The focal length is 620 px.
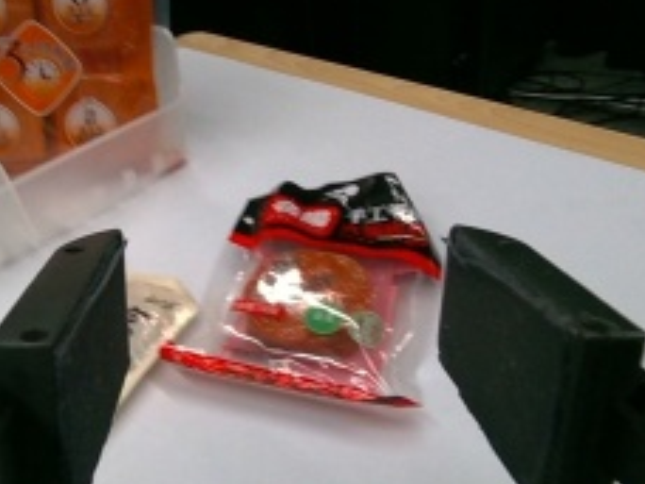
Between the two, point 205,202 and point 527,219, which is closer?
point 527,219

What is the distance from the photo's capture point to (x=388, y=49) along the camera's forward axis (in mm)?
1744

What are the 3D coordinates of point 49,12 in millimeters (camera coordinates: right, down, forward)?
(-179, -151, 380)

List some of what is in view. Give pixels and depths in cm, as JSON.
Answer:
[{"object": "small red-and-black packet", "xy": [321, 295], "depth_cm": 28.8}, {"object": "beige sauce pouch", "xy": [151, 315], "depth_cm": 29.4}, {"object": "tall orange snack bag", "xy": [38, 18], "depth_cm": 38.0}]

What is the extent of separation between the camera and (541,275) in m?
0.087

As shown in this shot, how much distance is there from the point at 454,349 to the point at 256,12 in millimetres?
1593

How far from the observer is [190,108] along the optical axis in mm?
517

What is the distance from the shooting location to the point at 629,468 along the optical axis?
0.074 metres

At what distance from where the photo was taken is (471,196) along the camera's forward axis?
0.384 m

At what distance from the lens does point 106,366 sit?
0.082m

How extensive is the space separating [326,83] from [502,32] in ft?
4.291

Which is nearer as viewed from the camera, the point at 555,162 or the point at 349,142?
the point at 555,162

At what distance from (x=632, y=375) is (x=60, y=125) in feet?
1.322

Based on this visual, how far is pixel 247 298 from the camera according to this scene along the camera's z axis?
0.957ft

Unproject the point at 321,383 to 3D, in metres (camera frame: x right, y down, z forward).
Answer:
(-0.002, 0.058, 0.258)

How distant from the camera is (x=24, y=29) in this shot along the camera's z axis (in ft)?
1.251

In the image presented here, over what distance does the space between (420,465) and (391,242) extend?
0.116 m

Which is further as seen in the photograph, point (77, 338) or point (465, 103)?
point (465, 103)
